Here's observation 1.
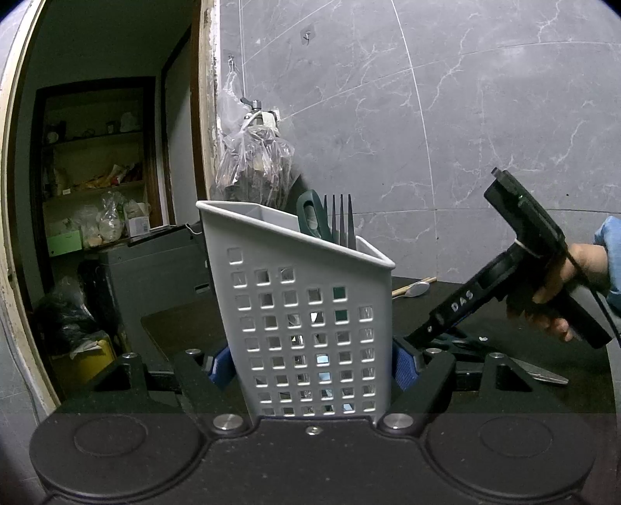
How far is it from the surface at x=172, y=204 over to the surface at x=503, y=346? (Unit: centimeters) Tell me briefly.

Looks like 194.2 centimeters.

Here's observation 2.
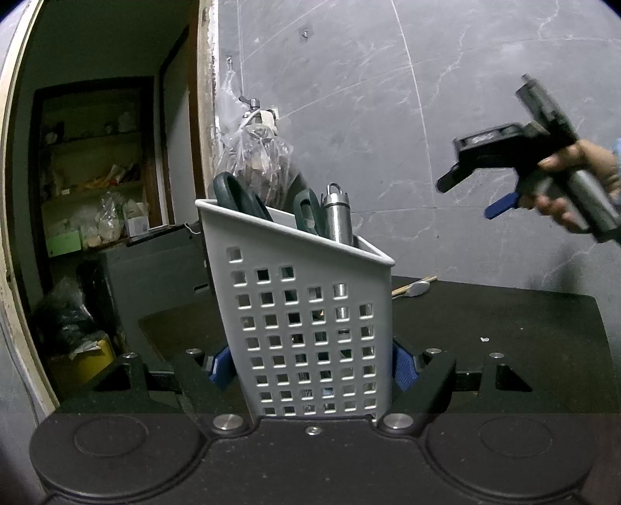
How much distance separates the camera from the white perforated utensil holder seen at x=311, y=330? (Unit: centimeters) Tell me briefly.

11.5 centimeters.

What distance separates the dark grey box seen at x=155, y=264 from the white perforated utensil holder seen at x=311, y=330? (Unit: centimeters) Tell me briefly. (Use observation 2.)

Somewhere around 114.8 centimeters.

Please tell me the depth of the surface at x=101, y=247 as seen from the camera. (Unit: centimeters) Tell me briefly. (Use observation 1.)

Roughly 152.0 centimeters.

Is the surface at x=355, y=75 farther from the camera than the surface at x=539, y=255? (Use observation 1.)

yes

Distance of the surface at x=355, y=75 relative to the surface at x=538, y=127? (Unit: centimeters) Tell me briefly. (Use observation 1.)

Just about 41.8 centimeters.

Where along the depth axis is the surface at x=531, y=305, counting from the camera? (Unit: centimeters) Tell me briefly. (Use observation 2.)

Roughly 35.3 centimeters.

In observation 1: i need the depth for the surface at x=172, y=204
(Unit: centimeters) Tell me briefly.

About 174.6 centimeters.

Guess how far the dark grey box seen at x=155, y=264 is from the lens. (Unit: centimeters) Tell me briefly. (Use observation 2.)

About 106.4 centimeters.

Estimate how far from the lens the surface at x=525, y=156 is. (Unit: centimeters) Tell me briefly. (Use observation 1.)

I'd say 36.7 centimeters.

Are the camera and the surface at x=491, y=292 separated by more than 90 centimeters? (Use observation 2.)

no

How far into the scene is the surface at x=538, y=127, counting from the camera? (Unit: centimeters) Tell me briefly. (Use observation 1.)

That's 33.2 centimeters.

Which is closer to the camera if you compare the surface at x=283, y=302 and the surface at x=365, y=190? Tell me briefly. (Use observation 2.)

I'd say the surface at x=283, y=302.

